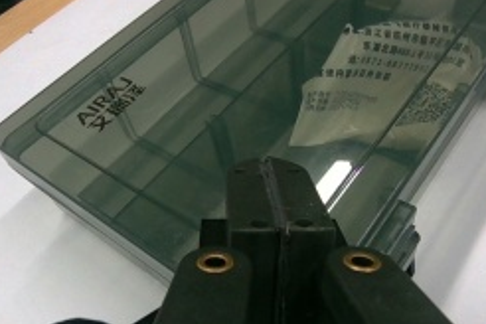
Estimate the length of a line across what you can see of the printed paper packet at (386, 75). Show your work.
Actual size ≈ 4.7 cm
Edges: (384, 146), (389, 22)
Size in pixels = sqrt((389 - 384)^2 + (146 - 22)^2) = 124 px
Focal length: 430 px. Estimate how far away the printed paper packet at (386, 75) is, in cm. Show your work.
Depth = focal length * actual size / size in pixels = 430 * 4.7 / 124 = 16.3 cm
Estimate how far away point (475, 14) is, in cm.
20.1
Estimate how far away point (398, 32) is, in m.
0.157
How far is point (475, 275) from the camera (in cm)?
14.1
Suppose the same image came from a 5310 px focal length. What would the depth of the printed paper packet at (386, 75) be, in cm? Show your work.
Depth = focal length * actual size / size in pixels = 5310 * 4.7 / 124 = 201.3 cm
